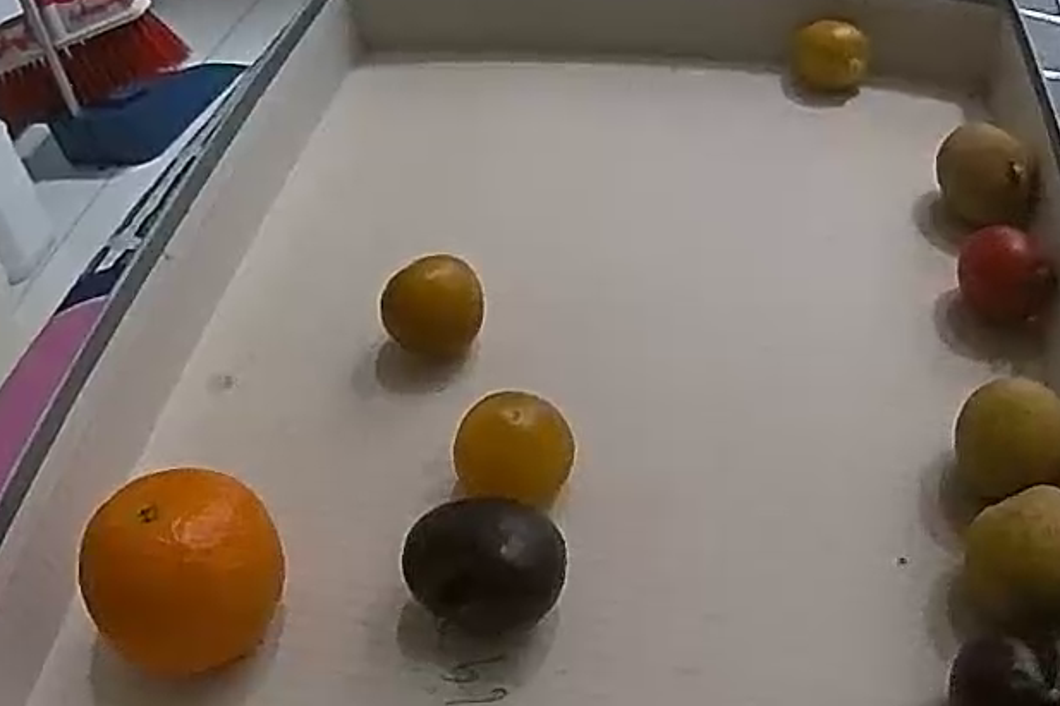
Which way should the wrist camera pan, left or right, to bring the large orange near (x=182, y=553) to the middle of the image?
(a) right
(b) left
(b)
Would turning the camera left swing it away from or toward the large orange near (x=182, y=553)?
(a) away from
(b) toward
(b)
